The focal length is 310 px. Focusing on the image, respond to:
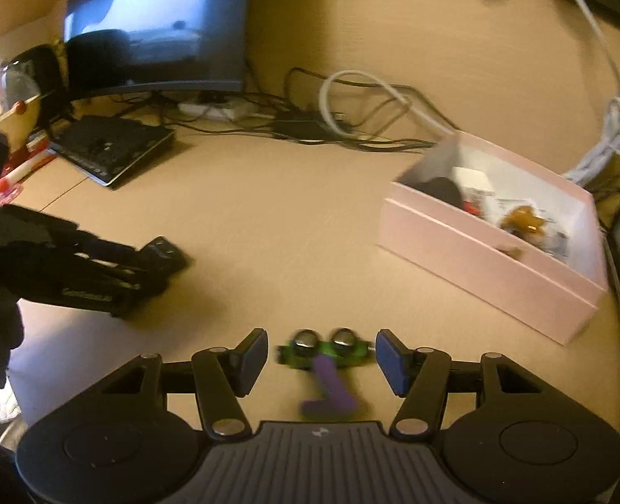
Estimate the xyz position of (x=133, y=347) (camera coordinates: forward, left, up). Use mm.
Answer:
(200, 131, -70)

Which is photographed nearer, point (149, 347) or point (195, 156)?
point (149, 347)

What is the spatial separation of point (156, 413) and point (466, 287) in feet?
0.83

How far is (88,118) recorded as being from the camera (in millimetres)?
478

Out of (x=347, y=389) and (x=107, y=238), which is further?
(x=107, y=238)

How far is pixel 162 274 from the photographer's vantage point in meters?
0.24

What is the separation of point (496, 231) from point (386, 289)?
0.10m

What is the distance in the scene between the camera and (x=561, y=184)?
30.1cm

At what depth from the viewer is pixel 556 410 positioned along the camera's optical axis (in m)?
0.05

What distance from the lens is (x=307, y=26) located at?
41.5cm

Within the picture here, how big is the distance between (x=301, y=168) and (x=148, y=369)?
343mm

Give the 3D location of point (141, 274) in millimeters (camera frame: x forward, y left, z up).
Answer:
(222, 132, -18)

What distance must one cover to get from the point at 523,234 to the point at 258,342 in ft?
0.97

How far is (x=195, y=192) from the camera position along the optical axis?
34.3 cm

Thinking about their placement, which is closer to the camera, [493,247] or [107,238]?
[493,247]

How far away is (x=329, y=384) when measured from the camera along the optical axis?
178 mm

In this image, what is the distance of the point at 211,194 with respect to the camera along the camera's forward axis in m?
0.34

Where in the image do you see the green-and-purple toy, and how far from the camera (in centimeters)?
(323,357), 19.1 centimeters
